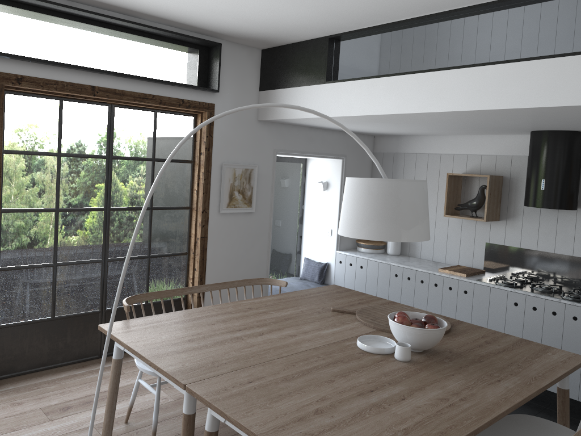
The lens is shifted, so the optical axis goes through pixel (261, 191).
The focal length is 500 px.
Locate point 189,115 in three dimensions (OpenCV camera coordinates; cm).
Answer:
(-67, -70, 463)

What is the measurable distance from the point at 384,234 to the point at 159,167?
2659 millimetres

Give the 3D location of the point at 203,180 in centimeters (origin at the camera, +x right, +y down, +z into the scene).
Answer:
(-54, -9, 462)

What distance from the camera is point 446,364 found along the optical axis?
8.43 ft

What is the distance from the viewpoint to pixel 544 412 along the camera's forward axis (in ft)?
13.2

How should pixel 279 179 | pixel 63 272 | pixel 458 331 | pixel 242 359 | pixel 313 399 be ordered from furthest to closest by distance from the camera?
1. pixel 279 179
2. pixel 63 272
3. pixel 458 331
4. pixel 242 359
5. pixel 313 399

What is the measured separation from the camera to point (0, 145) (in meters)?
3.49

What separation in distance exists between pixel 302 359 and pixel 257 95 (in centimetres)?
304

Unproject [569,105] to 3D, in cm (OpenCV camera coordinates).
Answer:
(177, -49, 288)

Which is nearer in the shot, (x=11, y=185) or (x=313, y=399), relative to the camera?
(x=313, y=399)

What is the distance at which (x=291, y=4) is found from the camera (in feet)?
11.6

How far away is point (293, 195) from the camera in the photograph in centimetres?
622

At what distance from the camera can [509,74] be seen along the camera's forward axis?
3.13m

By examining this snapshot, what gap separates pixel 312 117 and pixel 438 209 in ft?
6.82

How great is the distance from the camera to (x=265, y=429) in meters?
1.84

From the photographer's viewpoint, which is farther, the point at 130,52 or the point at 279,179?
the point at 279,179

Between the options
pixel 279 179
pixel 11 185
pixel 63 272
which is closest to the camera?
pixel 11 185

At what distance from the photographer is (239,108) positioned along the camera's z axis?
2478 millimetres

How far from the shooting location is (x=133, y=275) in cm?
439

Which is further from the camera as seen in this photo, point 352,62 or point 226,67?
point 226,67

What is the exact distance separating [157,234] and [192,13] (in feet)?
6.29

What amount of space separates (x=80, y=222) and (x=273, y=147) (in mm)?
2055

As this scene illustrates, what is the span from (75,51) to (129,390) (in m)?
2.60
